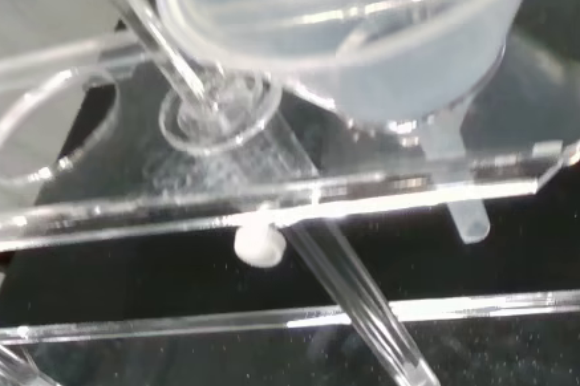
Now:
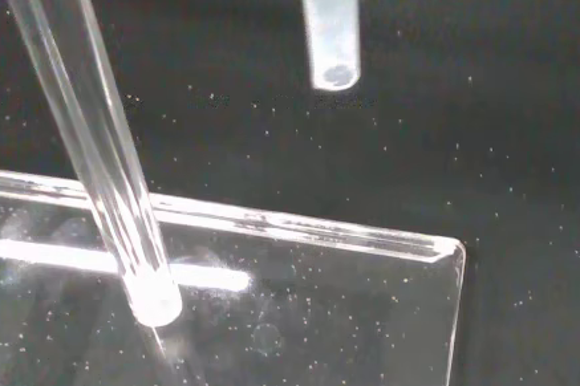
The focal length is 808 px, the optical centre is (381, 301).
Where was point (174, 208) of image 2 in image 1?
[420, 309]
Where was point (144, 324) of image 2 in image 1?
out of view
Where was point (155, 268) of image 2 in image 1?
[415, 364]
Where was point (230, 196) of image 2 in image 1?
[458, 288]
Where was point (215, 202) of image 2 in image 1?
[448, 295]
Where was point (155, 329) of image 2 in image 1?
out of view
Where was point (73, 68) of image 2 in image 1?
[334, 264]
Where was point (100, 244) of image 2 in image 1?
[374, 349]
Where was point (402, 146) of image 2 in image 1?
out of view
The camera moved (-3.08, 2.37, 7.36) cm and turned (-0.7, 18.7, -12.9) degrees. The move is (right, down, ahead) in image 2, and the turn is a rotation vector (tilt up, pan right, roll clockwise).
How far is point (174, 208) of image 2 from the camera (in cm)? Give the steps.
Match in image 1: (420, 309)
Lens distortion: small
Without the rotation = (420, 309) rotated by (0.7, -18.7, 12.9) degrees = (151, 277)
Disparity in y = 277 - 208 = 69 px
Pixels from centre = 277 - 301 = -24 px
Depth = (focal length × move down - pixels from centre × move ahead) / disparity = (808 × 2.37 - (-24) × 7.36) / 69 = (1914.96 - (-176.64)) / 69 = 2091.6 / 69 = 30.3 cm
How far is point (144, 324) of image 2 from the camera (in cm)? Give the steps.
Match in image 1: out of view, so can't triangulate
Depth ≈ 27.3 cm
